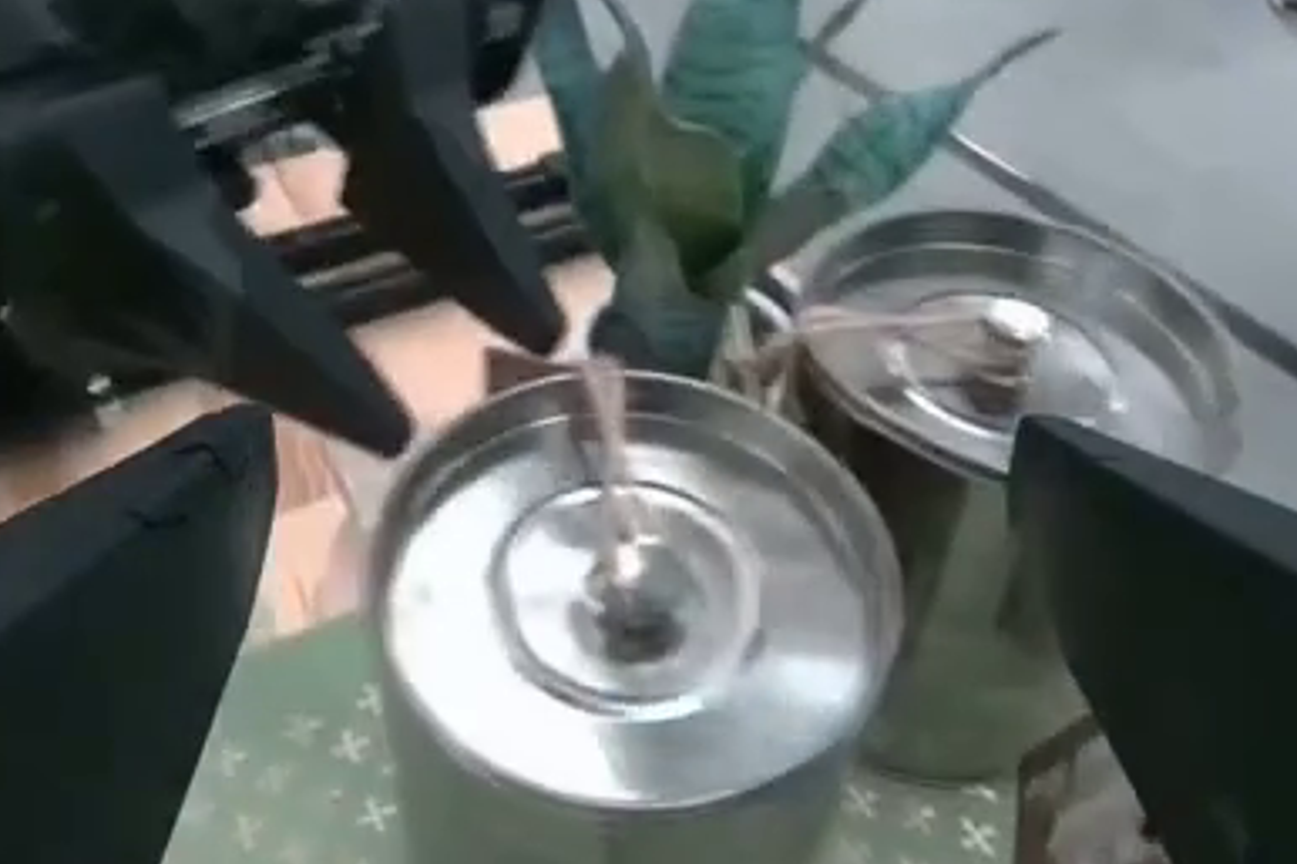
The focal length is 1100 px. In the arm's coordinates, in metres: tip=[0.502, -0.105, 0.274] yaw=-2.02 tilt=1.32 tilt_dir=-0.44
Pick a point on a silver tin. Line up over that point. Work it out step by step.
Silver tin: at (593, 754)
Spot straight below the gripper: (640, 755)
Gap right in the image ~ -0.006 m
Gap up in the image ~ 0.001 m
Image right, in the arm's axes = (cos(yaw), sin(yaw)) = (cos(-2.02), sin(-2.02)) = (-0.434, -0.901)
Image up, in the arm's axes = (-sin(yaw), cos(yaw)) = (0.901, -0.434)
Move = gap right * image right + gap up * image up = -0.006 * (-0.434, -0.901) + 0.001 * (0.901, -0.434) = (0.004, 0.005) m
Goal = tip + move = (0.502, -0.105) + (0.004, 0.005) = (0.506, -0.100) m
Distance to move = sqrt(0.004**2 + 0.005**2) = 0.006 m
Lined up to begin with (within 0.02 m)? 0.006 < 0.02, so yes
